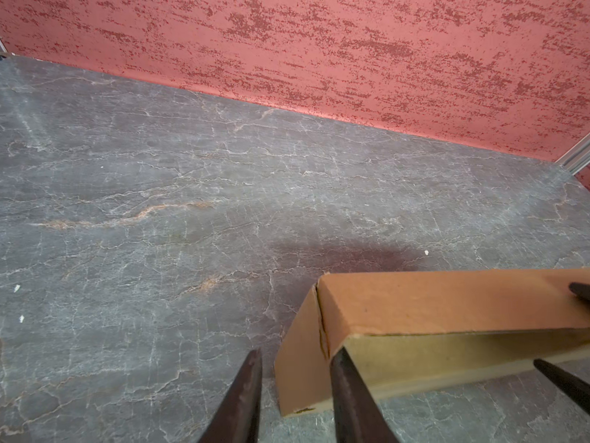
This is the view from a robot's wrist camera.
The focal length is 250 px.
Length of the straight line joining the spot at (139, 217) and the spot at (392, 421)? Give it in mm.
309 millimetres
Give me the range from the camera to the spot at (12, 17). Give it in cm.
40.4 centimetres
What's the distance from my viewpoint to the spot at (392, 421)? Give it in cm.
20.9 centimetres
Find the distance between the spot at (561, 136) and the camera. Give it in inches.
22.0 inches
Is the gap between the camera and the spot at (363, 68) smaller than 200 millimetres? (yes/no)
no
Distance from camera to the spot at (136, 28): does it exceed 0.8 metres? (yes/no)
no
